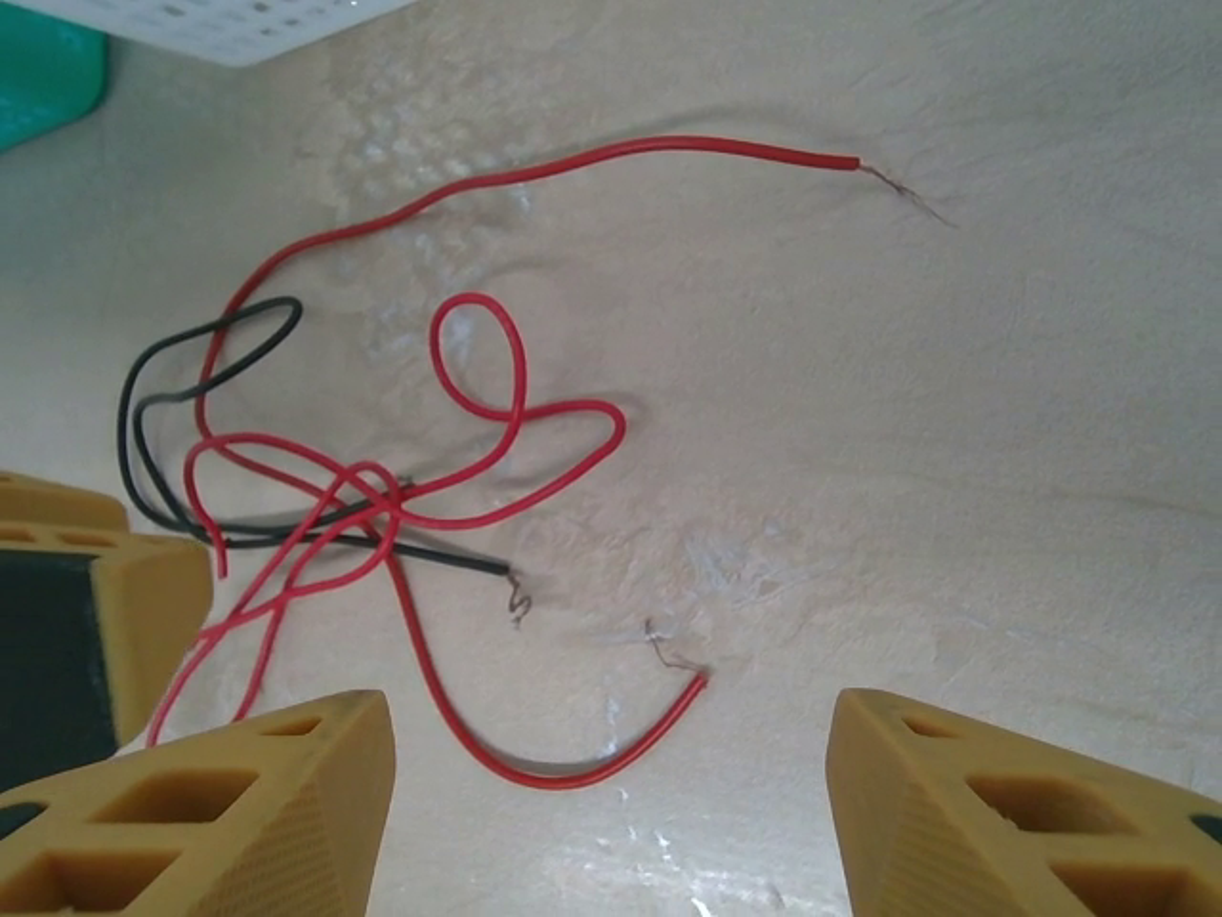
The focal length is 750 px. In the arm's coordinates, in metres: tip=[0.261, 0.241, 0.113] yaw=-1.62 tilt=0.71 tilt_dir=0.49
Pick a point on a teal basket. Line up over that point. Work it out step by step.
Teal basket: at (52, 58)
Going straight down, the gripper lands at: (780, 637)
Error right in the picture ≈ -0.262 m
Error up in the picture ≈ 0.206 m
Picture right, in the arm's axes = (cos(yaw), sin(yaw)) = (cos(-1.62), sin(-1.62)) = (-0.049, -0.999)
Picture up, in the arm's axes = (-sin(yaw), cos(yaw)) = (0.999, -0.049)
Move = error right · picture right + error up · picture up = -0.262 · (-0.049, -0.999) + 0.206 · (0.999, -0.049) = (0.219, 0.252) m
Target = tip + move = (0.261, 0.241) + (0.219, 0.252) = (0.480, 0.493) m
Distance to move = √(0.219² + 0.252²) = 0.334 m
Already lined up (within 0.02 m)? 0.334 ≥ 0.02, so no
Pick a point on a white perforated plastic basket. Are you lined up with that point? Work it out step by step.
White perforated plastic basket: at (235, 33)
Going straight down, the gripper lands at: (780, 637)
Error right in the picture ≈ -0.161 m
Error up in the picture ≈ 0.186 m
Picture right, in the arm's axes = (cos(yaw), sin(yaw)) = (cos(-1.62), sin(-1.62)) = (-0.049, -0.999)
Picture up, in the arm's axes = (-sin(yaw), cos(yaw)) = (0.999, -0.049)
Move = error right · picture right + error up · picture up = -0.161 · (-0.049, -0.999) + 0.186 · (0.999, -0.049) = (0.194, 0.152) m
Target = tip + move = (0.261, 0.241) + (0.194, 0.152) = (0.455, 0.393) m
Distance to move = √(0.194² + 0.152²) = 0.246 m
Lined up (within 0.02 m)? 0.246 ≥ 0.02, so no
